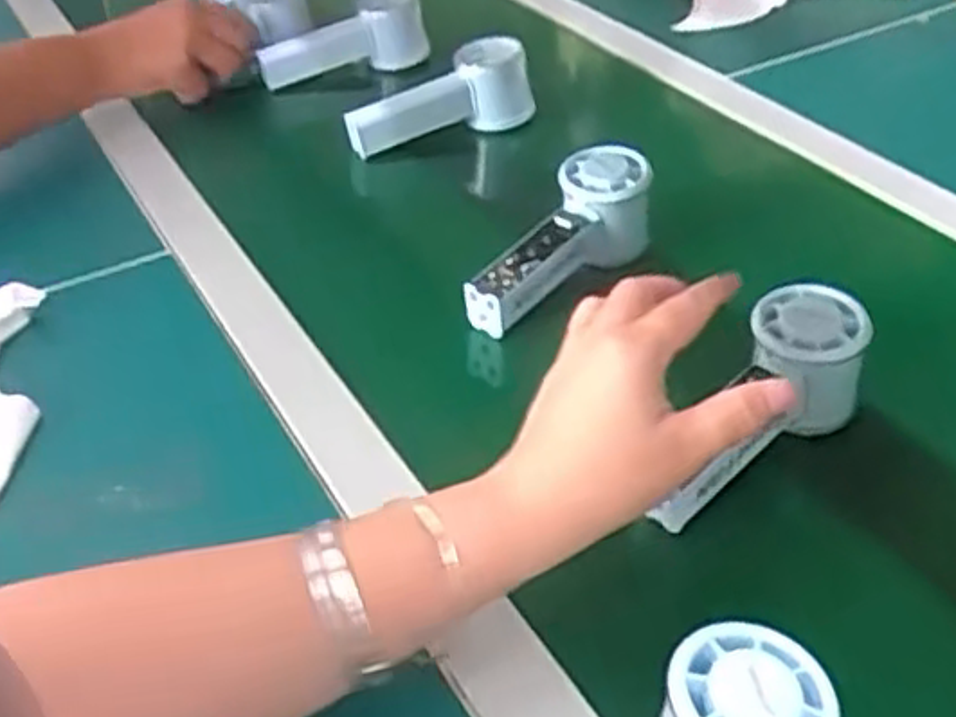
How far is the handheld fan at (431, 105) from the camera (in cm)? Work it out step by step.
Edge pixels: (343, 116), (528, 79)
Real size ~ 14.7 cm
Size in the image = sqrt((528 - 343)**2 + (116 - 79)**2) = 189 px
Focal length ~ 1100 px
Depth = focal length * real size / size in the image = 1100 * 14.7 / 189 = 85.6 cm
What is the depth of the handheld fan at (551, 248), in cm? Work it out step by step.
Edge pixels: (644, 156), (495, 340)
Real size ~ 14.8 cm
Size in the image = sqrt((644 - 495)**2 + (340 - 156)**2) = 237 px
Depth = focal length * real size / size in the image = 1100 * 14.8 / 237 = 68.7 cm
